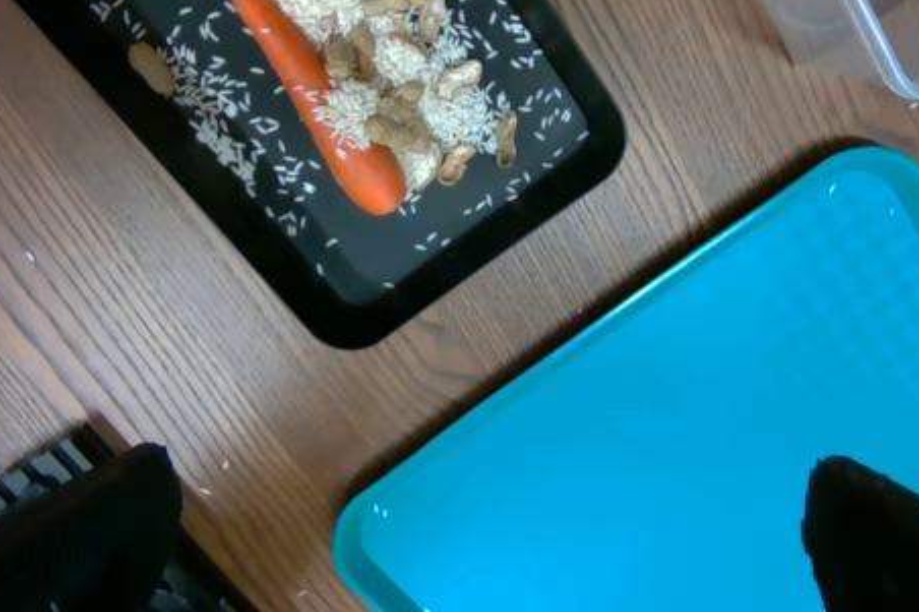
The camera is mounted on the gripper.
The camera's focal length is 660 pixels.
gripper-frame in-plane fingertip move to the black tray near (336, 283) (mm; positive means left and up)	(+87, -106)
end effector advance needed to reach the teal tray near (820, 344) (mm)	262
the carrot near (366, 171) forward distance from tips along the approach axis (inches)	9
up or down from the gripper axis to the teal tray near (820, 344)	down
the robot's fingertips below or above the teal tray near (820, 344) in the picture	below
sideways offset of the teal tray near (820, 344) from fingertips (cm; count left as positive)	-20
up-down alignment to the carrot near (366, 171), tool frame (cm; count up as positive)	-4
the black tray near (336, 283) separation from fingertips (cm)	28
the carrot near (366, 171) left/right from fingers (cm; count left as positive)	+6
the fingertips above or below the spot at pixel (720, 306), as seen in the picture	below
